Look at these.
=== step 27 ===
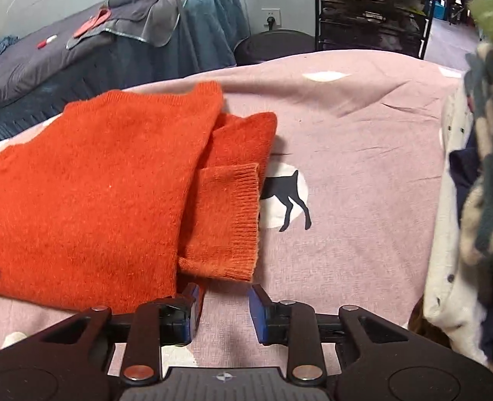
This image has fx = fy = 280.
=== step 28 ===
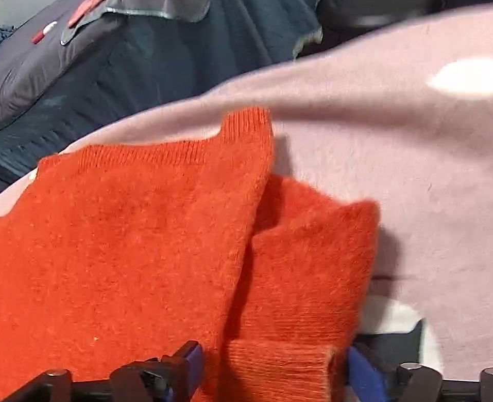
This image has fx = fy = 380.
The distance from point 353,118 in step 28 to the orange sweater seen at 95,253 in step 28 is 18.7 cm.
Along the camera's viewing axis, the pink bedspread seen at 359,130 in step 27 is 25.9 cm out.
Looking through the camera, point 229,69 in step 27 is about 36.9 cm away.
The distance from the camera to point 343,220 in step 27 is 21.7 cm.
